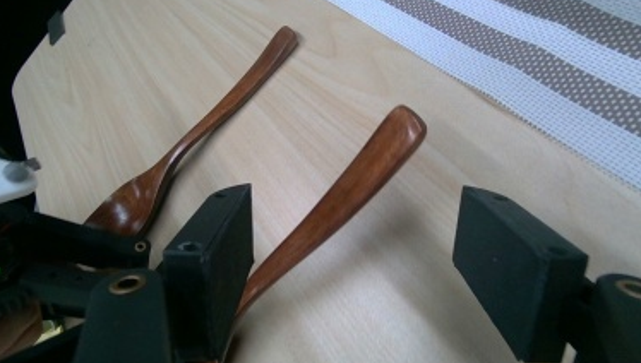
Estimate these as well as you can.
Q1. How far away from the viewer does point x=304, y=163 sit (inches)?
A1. 7.2

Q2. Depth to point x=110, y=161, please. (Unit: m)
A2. 0.266

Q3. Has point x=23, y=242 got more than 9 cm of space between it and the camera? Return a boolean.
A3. True

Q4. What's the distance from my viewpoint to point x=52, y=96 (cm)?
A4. 34.6

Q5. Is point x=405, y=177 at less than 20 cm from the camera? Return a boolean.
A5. True

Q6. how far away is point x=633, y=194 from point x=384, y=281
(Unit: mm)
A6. 87

